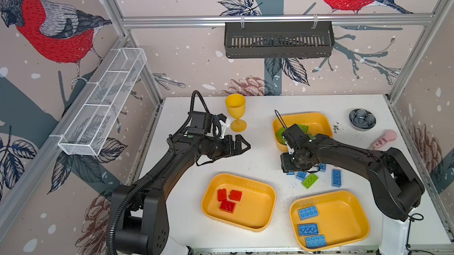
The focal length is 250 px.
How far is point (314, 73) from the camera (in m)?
1.204
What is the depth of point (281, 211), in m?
0.877
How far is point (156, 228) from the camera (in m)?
0.450
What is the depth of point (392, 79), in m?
1.225
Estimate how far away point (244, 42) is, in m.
0.971
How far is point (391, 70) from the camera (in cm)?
118.5
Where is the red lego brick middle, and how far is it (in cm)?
(235, 195), 90.2 cm
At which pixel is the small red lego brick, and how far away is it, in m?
(221, 194), 0.910 m
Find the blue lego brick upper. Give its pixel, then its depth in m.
(312, 228), 0.814 m
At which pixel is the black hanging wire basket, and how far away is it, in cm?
(242, 41), 97.2 cm
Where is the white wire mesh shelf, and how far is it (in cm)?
(128, 63), 94.9 cm
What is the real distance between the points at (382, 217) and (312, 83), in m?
0.780
